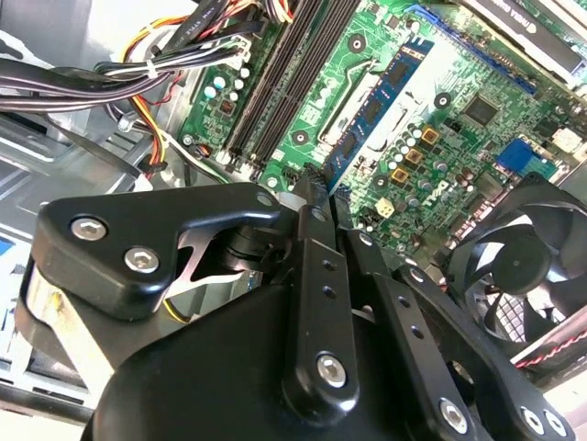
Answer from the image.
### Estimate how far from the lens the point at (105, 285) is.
6.6 centimeters

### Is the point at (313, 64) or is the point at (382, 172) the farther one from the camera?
The point at (382, 172)

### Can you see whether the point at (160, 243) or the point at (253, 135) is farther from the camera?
The point at (253, 135)

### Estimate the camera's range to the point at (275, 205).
11.6 centimeters

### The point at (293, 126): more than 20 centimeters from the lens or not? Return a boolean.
True

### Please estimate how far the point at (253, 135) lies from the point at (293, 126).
3.1 centimeters

